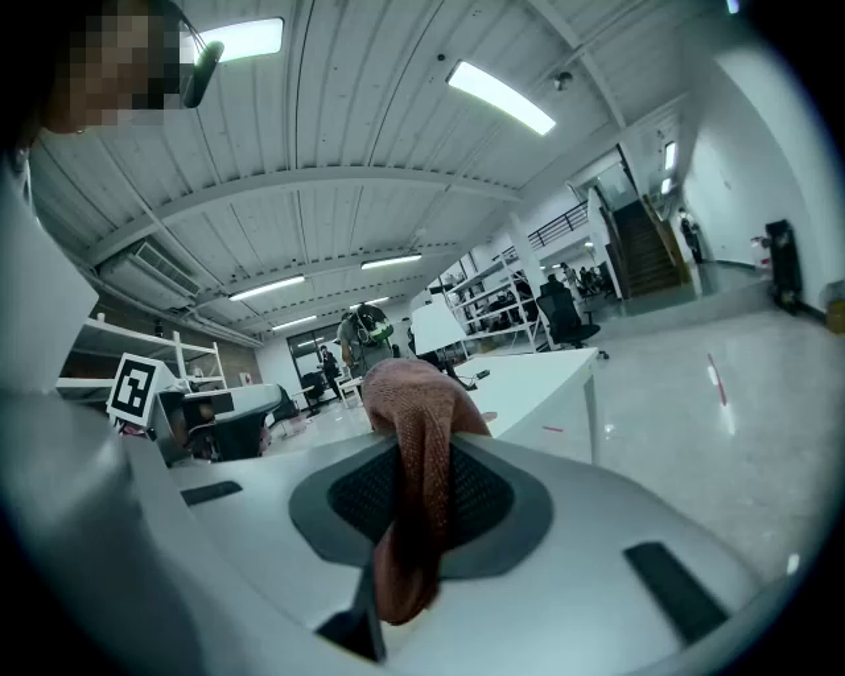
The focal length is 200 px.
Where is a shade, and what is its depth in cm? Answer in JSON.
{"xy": [436, 328], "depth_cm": 74.8}
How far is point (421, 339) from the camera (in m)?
0.770
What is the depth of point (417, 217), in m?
3.032
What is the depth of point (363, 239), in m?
3.171
